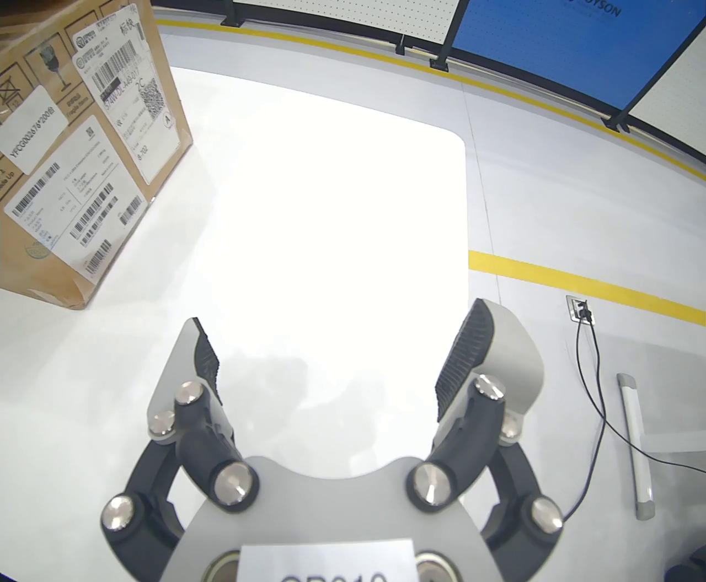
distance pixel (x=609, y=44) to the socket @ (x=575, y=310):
193.9 cm.
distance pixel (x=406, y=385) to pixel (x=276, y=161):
28.8 cm.
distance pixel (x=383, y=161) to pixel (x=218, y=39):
204.2 cm.
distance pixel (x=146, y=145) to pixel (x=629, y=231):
205.9 cm.
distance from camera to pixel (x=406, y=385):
22.9 cm.
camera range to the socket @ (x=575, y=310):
103.0 cm.
